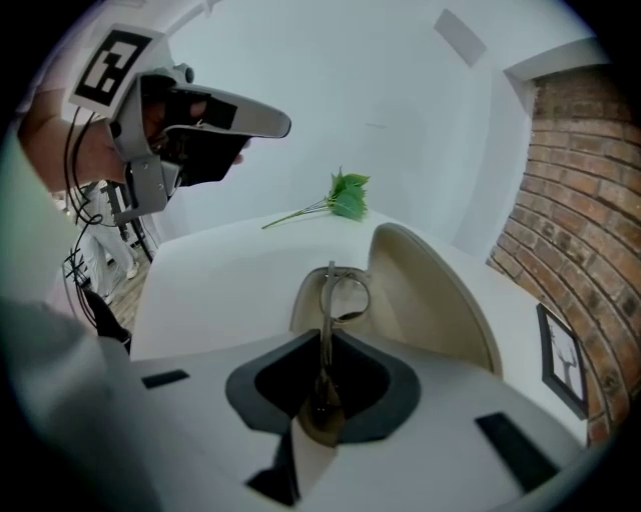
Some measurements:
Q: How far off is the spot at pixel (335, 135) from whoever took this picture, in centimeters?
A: 52.1
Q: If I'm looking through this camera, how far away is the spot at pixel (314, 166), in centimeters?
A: 60.4
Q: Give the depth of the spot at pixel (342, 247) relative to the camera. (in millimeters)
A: 289
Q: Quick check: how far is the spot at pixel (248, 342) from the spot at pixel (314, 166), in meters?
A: 0.669
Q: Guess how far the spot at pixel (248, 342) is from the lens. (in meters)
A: 0.132
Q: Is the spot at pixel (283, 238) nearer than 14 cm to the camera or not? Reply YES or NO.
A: NO
